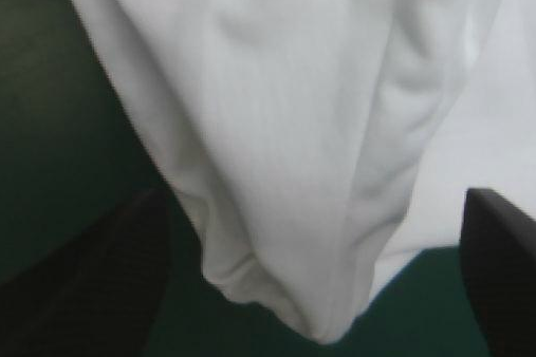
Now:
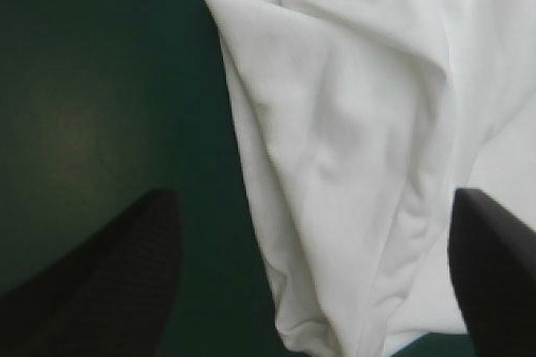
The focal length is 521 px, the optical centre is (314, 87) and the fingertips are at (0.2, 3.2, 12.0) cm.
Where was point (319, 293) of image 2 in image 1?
[257, 245]
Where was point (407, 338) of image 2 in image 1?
[406, 258]
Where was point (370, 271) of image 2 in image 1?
[339, 198]
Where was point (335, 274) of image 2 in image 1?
[279, 210]
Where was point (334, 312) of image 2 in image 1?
[286, 273]
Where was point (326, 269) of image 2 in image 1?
[262, 207]
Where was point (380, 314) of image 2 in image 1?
[362, 256]
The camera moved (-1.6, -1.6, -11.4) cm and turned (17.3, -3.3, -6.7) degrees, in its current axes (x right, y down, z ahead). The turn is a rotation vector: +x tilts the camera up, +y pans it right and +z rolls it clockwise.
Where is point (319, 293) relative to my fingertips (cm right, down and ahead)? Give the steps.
Same point in image 1: (257, 245)
Lens distortion: small
Without the rotation = (257, 245) rotated by (-17.3, 3.3, 6.7) degrees = (250, 431)
Parallax in y = 431 - 293 = 138 px
Pixels from centre = 431 - 87 = 344 px
Depth = (focal length · move down - pixels from centre · move ahead) / parallax = (521 · (-1.6) - 344 · (-11.4)) / 138 = (-833.6 - (-3921.6)) / 138 = 3088 / 138 = 22.4 cm
Right of the camera = (x - centre x) · depth / focal length = (319 - 314) · 22.4 / 521 = 0.2 cm
Down from the camera = (y - centre y) · depth / focal length = (293 - 87) · 22.4 / 521 = 8.9 cm
Offset = (right, down, depth) - fingertips = (0.2, 8.9, 22.4) - (0.2, 3.2, 12.0) = (0.0, 5.7, 10.4) cm
Between the fingers? no
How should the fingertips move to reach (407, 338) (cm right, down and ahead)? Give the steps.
Same point in image 1: (406, 258)
Lens distortion: small
Without the rotation = (406, 258) rotated by (-17.3, 3.3, 6.7) degrees = (421, 476)
Parallax in y = 476 - 338 = 138 px
Pixels from centre = 476 - 87 = 389 px
Depth = (focal length · move down - pixels from centre · move ahead) / parallax = (521 · (-1.6) - 389 · (-11.4)) / 138 = (-833.6 - (-4434.6)) / 138 = 3601 / 138 = 26.1 cm
Right of the camera ≈ 4.6 cm
Down from the camera ≈ 12.4 cm
Offset = (right, down, depth) - fingertips = (4.6, 12.4, 26.1) - (0.2, 3.2, 12.0) = (4.4, 9.2, 14.1) cm
Between the fingers? no
